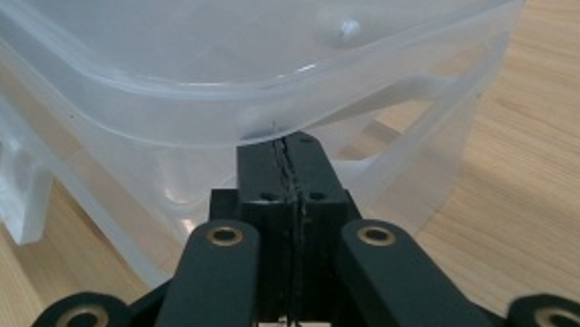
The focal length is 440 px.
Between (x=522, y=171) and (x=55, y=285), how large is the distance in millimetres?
280

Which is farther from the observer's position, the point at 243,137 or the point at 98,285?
the point at 98,285

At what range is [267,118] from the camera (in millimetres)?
108

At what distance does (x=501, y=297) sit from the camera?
22.6 cm

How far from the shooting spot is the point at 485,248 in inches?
9.59

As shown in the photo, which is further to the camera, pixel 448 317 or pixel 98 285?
pixel 98 285

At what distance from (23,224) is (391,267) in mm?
201

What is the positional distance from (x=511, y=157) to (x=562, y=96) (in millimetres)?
68

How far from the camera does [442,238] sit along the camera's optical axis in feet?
0.819

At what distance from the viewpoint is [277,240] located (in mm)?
85

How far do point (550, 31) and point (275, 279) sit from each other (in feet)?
1.177

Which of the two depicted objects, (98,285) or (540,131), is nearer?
(98,285)

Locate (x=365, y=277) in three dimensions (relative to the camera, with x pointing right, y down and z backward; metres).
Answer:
(0.011, 0.017, -0.068)

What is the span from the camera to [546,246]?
24.2 centimetres

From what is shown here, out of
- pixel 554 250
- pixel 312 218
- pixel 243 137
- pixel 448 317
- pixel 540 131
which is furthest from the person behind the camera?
pixel 540 131

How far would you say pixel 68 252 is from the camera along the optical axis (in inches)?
10.37

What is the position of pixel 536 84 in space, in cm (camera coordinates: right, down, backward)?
(16.7, -5.5, -32.0)

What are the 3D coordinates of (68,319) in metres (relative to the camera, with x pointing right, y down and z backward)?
(-0.029, 0.021, -0.056)

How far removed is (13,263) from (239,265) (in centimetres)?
26.1

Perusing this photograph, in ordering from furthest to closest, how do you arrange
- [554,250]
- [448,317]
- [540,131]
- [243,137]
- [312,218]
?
[540,131] > [554,250] > [243,137] > [312,218] > [448,317]

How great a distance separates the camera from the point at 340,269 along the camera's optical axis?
0.076m

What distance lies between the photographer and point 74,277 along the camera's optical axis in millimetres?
252
